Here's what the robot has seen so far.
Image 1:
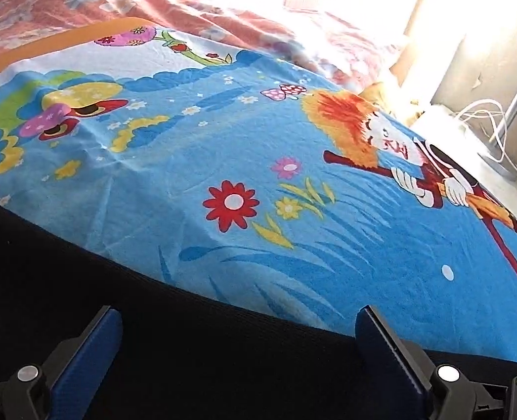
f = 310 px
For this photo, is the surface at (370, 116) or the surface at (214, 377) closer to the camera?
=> The surface at (214, 377)
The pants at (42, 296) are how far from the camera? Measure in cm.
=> 10.0 cm
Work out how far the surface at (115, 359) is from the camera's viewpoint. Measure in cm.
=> 9.6 cm
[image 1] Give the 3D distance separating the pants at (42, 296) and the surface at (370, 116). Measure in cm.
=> 33.9 cm
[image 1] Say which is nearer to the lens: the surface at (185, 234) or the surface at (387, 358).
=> The surface at (387, 358)
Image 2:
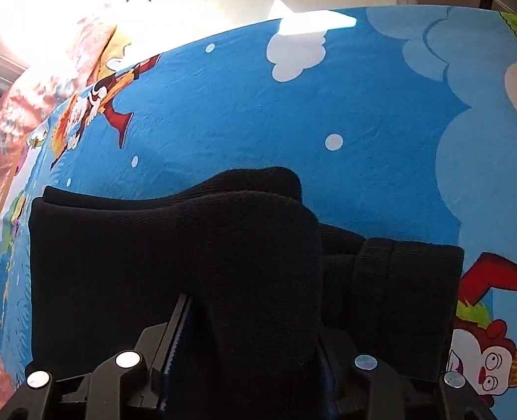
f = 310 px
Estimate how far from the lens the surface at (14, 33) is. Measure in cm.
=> 75.2 cm
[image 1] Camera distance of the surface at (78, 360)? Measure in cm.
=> 7.0 cm
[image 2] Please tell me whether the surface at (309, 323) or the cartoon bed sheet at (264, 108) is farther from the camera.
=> The cartoon bed sheet at (264, 108)
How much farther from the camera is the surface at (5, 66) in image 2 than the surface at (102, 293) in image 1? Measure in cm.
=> 92.1 cm
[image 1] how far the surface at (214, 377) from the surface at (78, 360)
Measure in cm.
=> 5.0 cm
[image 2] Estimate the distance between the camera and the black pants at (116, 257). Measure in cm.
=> 16.2 cm
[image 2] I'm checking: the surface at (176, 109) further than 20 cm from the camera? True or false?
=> True
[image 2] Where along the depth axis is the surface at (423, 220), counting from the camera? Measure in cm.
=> 14.9 cm
